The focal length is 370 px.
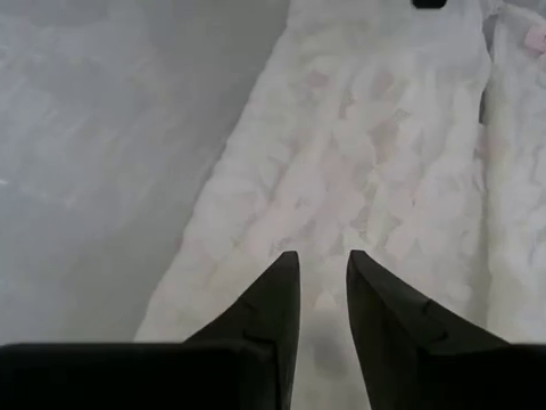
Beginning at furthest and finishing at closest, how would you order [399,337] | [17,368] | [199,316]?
[199,316], [399,337], [17,368]

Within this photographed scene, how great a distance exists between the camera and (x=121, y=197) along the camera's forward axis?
16.4 centimetres

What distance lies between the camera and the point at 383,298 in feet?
0.236

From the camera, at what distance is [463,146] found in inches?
7.07

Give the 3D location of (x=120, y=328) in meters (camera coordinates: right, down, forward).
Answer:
(-0.061, 0.049, 0.147)

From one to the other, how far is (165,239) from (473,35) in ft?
0.654

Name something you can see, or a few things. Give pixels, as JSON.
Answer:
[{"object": "lace", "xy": [321, 264]}]

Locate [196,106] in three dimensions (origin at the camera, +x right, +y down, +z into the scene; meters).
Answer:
(-0.037, -0.048, 0.181)

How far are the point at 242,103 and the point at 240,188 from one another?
4.7 centimetres

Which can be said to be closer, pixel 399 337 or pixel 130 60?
pixel 399 337

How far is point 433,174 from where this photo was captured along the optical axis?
17.4cm

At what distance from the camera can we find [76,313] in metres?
0.148

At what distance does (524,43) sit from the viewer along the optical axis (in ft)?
0.662

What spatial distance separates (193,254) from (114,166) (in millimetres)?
56

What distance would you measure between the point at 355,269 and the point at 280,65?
13.2 cm

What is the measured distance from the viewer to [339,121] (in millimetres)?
177

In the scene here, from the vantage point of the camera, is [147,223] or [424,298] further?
[147,223]

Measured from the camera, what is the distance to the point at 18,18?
191 mm
